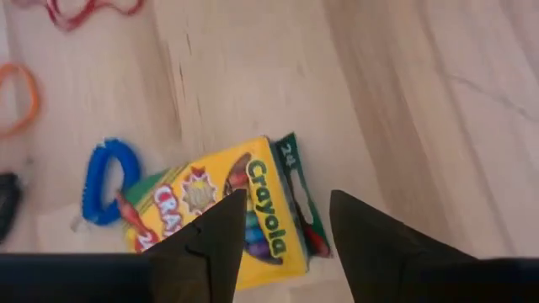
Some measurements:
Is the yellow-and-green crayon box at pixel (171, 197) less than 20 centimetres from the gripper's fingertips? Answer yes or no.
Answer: yes
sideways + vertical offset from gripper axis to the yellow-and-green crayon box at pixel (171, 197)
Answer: left by 6.4 centimetres, down by 2.1 centimetres
